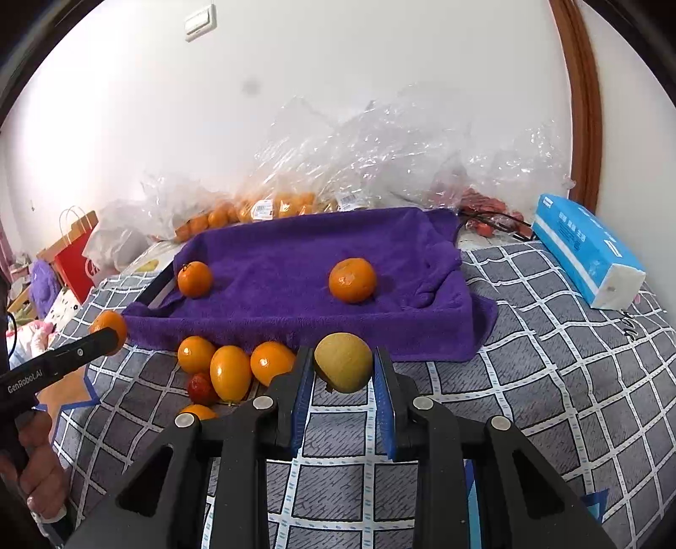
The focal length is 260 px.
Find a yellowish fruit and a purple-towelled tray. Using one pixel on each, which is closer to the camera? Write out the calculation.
Yellowish fruit: at (343, 361), depth ≈ 10.7 cm
Purple-towelled tray: at (296, 254), depth ≈ 32.3 cm
Compare the depths: 10.7 < 32.3
Closer: yellowish fruit
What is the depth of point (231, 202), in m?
0.49
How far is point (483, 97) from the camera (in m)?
0.33
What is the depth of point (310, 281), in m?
0.27
